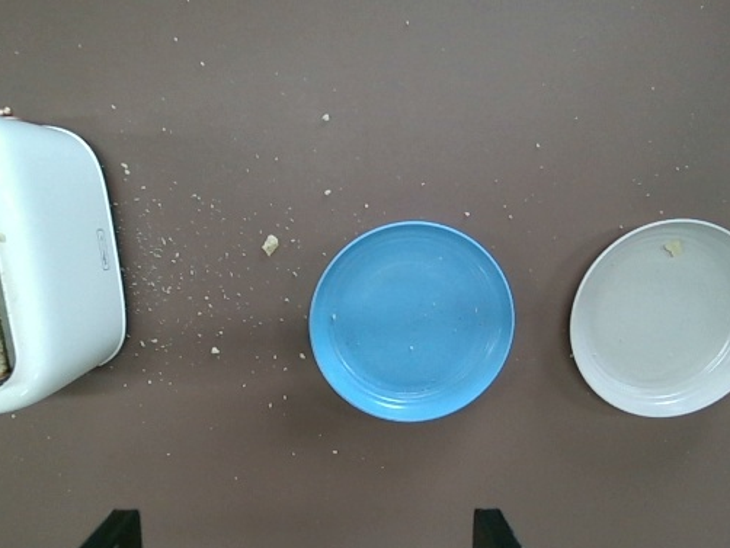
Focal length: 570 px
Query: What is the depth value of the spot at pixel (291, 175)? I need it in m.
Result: 0.544 meters
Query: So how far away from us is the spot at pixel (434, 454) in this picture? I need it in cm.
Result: 58.5 centimeters
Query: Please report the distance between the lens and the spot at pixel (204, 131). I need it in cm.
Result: 53.5 centimeters
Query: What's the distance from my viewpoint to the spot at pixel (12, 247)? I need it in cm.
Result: 38.6 centimeters
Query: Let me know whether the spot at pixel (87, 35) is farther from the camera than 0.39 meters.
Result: yes
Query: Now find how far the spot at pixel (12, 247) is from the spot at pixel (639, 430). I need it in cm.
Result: 60.1 centimeters
